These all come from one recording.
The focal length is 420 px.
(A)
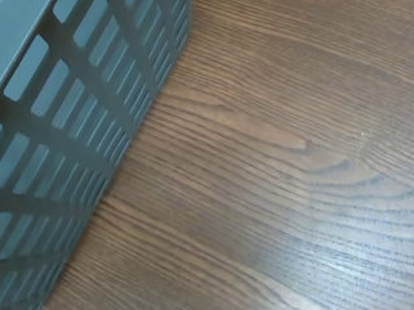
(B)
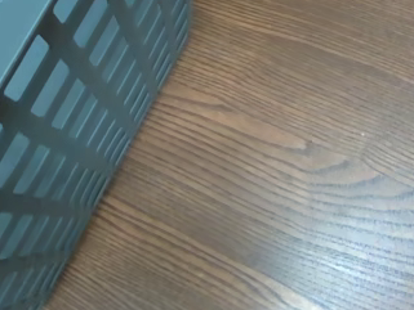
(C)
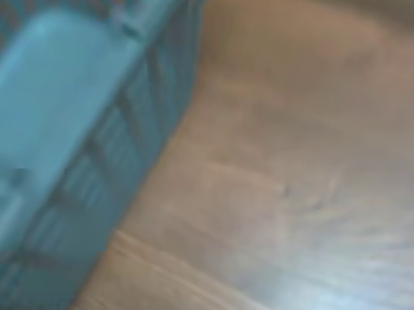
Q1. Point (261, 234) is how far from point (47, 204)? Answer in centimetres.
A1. 26.6 centimeters

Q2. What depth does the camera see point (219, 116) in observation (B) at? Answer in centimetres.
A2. 39.2 centimeters

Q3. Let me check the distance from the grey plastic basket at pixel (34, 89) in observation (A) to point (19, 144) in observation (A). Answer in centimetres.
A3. 2.8 centimeters

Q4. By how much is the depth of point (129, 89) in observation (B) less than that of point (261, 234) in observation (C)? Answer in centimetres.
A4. 15.6 centimeters

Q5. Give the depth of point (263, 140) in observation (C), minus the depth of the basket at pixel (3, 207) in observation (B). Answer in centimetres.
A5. 29.5 centimeters

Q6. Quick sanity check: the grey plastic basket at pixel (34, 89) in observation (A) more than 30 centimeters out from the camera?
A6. No

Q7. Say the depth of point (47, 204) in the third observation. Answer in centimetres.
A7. 22.7 centimeters

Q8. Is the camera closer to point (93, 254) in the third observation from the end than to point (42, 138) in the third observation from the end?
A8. No

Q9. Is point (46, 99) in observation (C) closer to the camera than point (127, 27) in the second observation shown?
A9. No

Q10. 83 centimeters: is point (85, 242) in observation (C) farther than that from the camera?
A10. No

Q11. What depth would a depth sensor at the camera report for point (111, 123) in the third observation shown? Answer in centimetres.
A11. 26.4 centimeters

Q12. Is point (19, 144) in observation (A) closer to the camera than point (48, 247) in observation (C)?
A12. Yes

